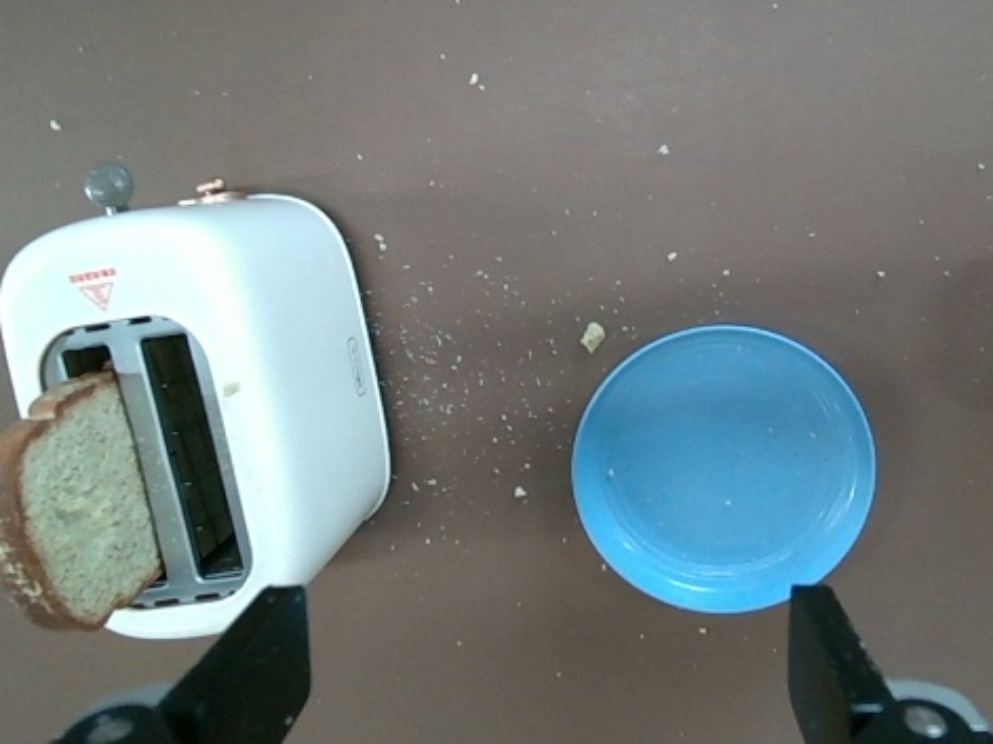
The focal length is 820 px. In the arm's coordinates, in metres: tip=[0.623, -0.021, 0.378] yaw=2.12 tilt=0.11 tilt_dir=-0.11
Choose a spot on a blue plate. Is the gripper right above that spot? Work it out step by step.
Blue plate: pixel (726, 468)
Where the gripper would land: (626, 286)
Offset right in the image ≈ 0.066 m
Offset up in the image ≈ -0.125 m
Image right, in the arm's axes = (cos(yaw), sin(yaw)) = (cos(2.12), sin(2.12)) = (-0.522, 0.853)
Image up, in the arm's axes = (-sin(yaw), cos(yaw)) = (-0.853, -0.522)
Move = offset right * image right + offset up * image up = 0.066 * (-0.522, 0.853) + (-0.125) * (-0.853, -0.522) = (0.072, 0.122) m
Target = tip + move = (0.623, -0.021) + (0.072, 0.122) = (0.695, 0.101) m
Length of the move = sqrt(0.072^2 + 0.122^2) = 0.142 m
Lined up (within 0.02 m)? 0.142 >= 0.02, so no
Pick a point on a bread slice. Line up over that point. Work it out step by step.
Bread slice: pixel (64, 515)
Where the gripper would land: (626, 286)
Offset right in the image ≈ -0.243 m
Offset up in the image ≈ -0.065 m
Image right, in the arm's axes = (cos(yaw), sin(yaw)) = (cos(2.12), sin(2.12)) = (-0.522, 0.853)
Image up, in the arm's axes = (-sin(yaw), cos(yaw)) = (-0.853, -0.522)
Move = offset right * image right + offset up * image up = -0.243 * (-0.522, 0.853) + (-0.065) * (-0.853, -0.522) = (0.182, -0.173) m
Target = tip + move = (0.623, -0.021) + (0.182, -0.173) = (0.805, -0.194) m
Length of the move = sqrt(0.182^2 + (-0.173)^2) = 0.251 m
Lined up already (within 0.02 m)? 0.251 >= 0.02, so no
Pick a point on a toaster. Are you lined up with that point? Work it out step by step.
Toaster: pixel (220, 300)
Where the gripper would land: (626, 286)
Offset right in the image ≈ -0.189 m
Offset up in the image ≈ 0.022 m
Image right, in the arm's axes = (cos(yaw), sin(yaw)) = (cos(2.12), sin(2.12)) = (-0.522, 0.853)
Image up, in the arm's axes = (-sin(yaw), cos(yaw)) = (-0.853, -0.522)
Move = offset right * image right + offset up * image up = -0.189 * (-0.522, 0.853) + 0.022 * (-0.853, -0.522) = (0.080, -0.173) m
Target = tip + move = (0.623, -0.021) + (0.080, -0.173) = (0.703, -0.194) m
Length of the move = sqrt(0.080^2 + (-0.173)^2) = 0.191 m
Lined up (within 0.02 m)? 0.191 >= 0.02, so no
